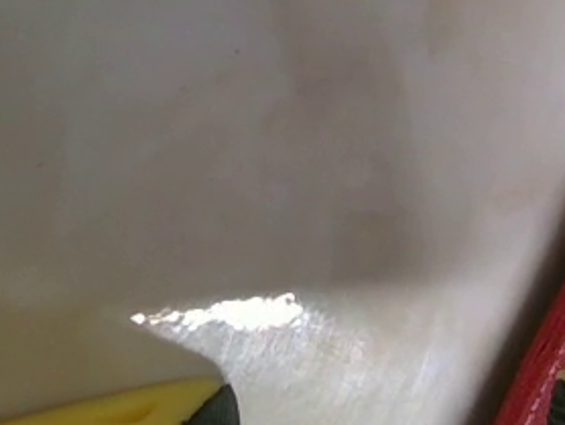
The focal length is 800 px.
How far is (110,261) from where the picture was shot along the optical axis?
0.081 metres

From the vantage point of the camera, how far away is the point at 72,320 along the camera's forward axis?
8.2cm

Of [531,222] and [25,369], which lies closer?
[25,369]

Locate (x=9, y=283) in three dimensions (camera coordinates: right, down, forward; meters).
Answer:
(-0.025, 0.006, 0.077)

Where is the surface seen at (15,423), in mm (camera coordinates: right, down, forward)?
(-25, 20, 82)

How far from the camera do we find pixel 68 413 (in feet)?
0.272

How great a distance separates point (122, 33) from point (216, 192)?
0.064 feet

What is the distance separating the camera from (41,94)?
0.232 feet

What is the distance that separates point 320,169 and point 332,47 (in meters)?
0.014

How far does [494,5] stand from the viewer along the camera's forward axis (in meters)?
0.090

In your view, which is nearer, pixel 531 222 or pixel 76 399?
pixel 76 399

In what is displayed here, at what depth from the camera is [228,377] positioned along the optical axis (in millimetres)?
95

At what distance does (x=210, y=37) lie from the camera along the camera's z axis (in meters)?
0.076

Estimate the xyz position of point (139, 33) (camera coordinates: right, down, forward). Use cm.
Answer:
(-1.3, -1.6, 7.2)

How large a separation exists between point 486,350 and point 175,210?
57mm

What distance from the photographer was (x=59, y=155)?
0.243ft

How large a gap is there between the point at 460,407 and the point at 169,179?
0.062m

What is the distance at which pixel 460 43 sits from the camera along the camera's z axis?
0.090m

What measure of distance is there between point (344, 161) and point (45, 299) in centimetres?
3.4

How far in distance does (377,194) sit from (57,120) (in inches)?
1.49

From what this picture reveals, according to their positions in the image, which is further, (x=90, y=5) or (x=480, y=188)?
(x=480, y=188)
